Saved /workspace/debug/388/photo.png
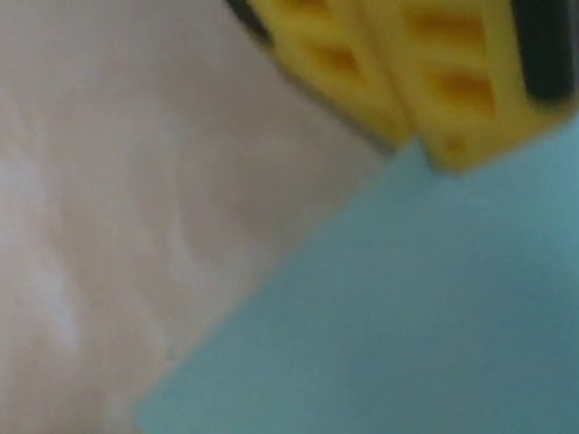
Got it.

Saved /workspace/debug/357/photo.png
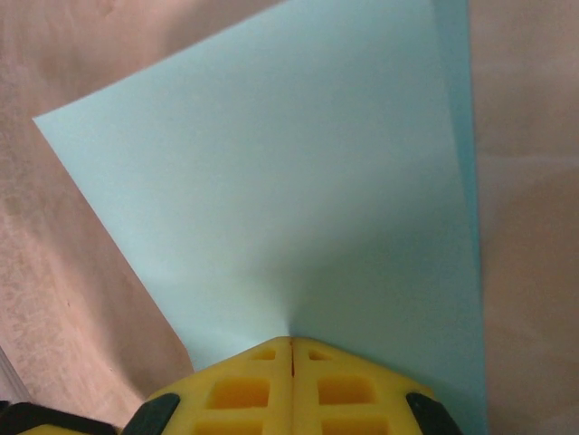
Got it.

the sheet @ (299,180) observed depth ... 3.0 in
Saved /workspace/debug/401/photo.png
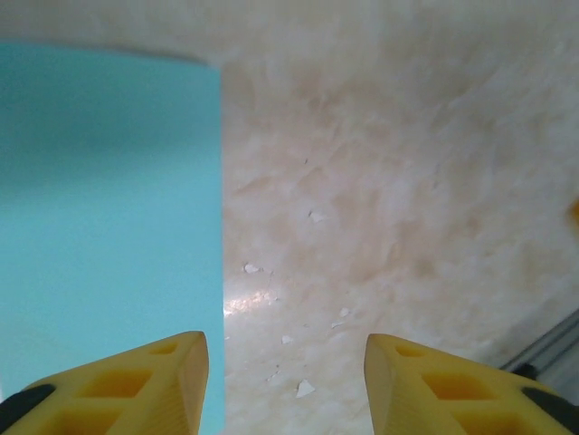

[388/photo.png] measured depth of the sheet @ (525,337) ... 5.2 in
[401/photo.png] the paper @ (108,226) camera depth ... 6.3 in
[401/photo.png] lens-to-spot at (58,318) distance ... 6.1 in
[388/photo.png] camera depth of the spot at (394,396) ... 4.8 in
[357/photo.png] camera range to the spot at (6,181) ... 10.7 in
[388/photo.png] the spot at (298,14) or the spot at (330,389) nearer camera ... the spot at (298,14)
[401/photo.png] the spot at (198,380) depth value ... 3.4 in
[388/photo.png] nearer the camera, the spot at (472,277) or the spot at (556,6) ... the spot at (556,6)
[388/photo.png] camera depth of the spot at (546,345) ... 5.2 in
